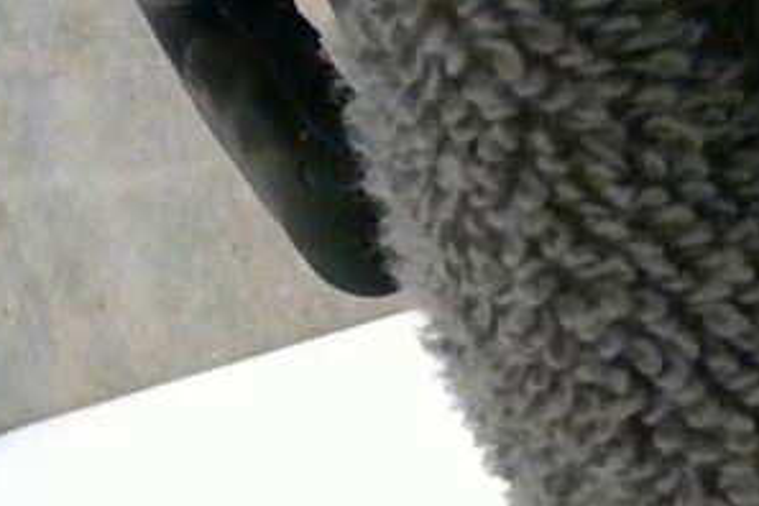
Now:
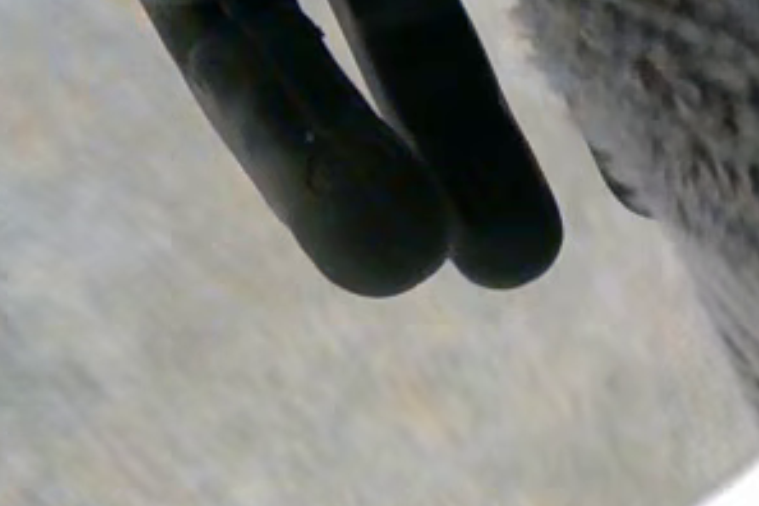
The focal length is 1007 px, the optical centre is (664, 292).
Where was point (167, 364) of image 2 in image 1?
out of view
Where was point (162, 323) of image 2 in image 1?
out of view
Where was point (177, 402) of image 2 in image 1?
out of view
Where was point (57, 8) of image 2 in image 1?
out of view
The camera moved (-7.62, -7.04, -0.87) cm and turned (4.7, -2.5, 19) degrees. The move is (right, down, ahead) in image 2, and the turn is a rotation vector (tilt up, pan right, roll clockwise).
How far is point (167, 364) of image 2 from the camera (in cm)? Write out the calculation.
Match in image 1: out of view, so can't triangulate
Depth by eye ≈ 56.5 cm
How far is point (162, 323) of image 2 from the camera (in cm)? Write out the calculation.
Match in image 1: out of view, so can't triangulate
Depth by eye ≈ 56.2 cm
